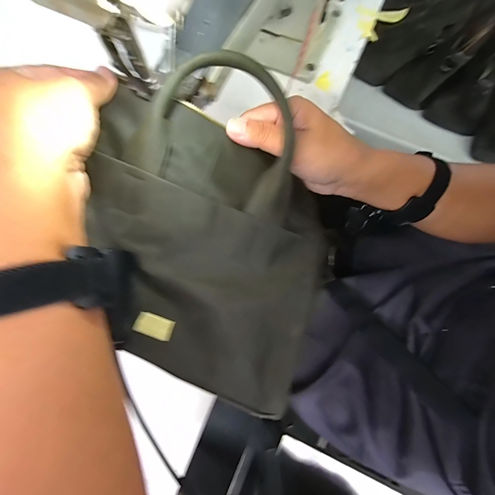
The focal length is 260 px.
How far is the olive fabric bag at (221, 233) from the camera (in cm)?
21.5
